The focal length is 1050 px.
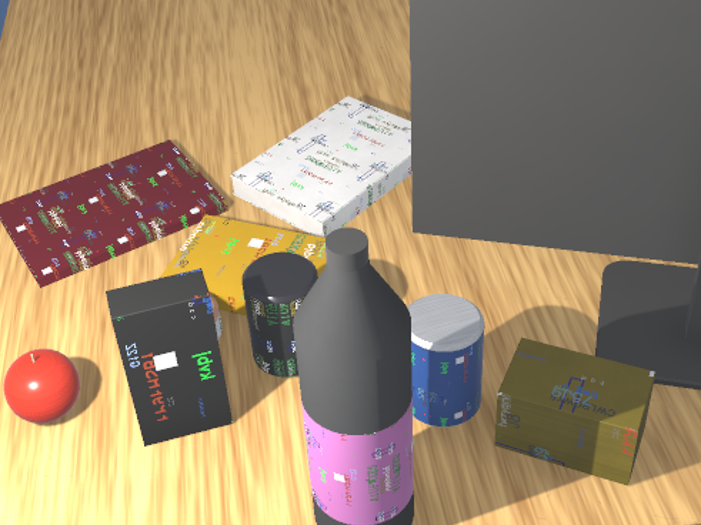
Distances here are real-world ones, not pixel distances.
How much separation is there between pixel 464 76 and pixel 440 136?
71 mm

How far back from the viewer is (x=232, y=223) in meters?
1.224

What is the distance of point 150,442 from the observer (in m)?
1.004

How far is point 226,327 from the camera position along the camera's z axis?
112.5 cm

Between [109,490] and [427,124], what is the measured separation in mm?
453

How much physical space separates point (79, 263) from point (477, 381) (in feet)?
1.607

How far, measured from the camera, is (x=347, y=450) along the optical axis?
2.691ft

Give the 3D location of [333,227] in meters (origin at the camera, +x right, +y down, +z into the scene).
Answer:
(-0.020, -0.041, 1.230)

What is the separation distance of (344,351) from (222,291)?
0.404 meters

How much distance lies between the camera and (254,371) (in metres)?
1.074

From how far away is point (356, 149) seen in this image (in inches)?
51.75

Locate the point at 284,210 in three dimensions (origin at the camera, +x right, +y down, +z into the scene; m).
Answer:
(-0.078, -0.062, 1.249)

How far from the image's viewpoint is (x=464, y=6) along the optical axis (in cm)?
91.3

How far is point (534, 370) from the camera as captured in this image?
0.962 meters

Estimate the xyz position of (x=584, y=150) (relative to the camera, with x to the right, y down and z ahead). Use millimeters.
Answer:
(213, -103, 982)

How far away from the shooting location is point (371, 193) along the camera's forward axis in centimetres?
126.4
